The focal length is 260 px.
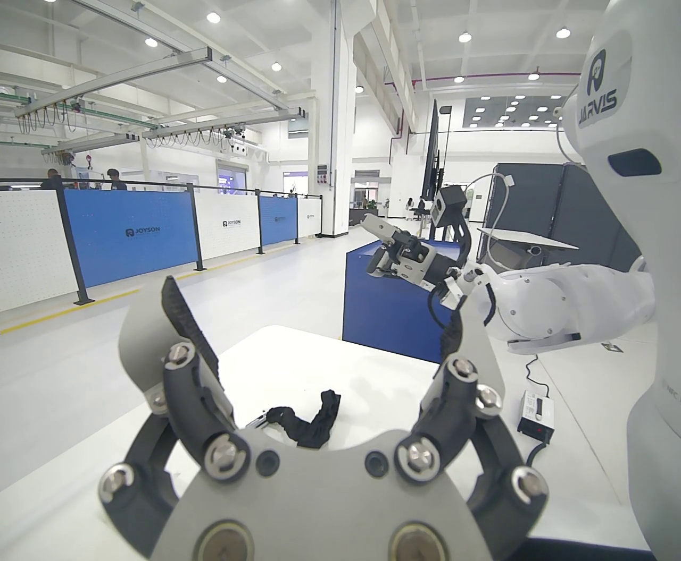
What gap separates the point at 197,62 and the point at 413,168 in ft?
17.386

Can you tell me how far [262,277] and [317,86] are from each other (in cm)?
401.1

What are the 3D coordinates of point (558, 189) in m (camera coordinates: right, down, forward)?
(2.828, -1.159, 2.919)

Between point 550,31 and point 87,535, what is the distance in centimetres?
724.0

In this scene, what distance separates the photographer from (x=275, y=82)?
17.272ft

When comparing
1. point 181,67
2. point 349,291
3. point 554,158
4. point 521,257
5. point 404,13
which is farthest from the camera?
point 554,158

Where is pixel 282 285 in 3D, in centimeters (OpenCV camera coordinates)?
(-53.8, 0.0, 313.3)

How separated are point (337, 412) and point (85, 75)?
7.076 m

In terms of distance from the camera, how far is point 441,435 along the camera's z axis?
0.066m

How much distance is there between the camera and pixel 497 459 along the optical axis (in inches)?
2.68

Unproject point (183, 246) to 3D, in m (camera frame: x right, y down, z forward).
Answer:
(-1.886, -0.514, 3.315)

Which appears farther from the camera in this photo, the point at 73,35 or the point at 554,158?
the point at 554,158

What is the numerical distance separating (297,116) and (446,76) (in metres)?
3.991

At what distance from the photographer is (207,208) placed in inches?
139.33

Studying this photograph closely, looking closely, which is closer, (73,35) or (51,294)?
(51,294)

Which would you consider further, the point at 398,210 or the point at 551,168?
the point at 398,210

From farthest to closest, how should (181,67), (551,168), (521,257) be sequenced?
(181,67) > (551,168) > (521,257)

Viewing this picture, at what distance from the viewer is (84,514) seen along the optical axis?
0.808 ft

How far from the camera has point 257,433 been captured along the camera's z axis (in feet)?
0.212

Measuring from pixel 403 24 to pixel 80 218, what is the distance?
6.335m

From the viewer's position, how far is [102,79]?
364.0 cm

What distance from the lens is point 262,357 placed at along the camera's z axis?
637 millimetres

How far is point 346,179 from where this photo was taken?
5.497 m
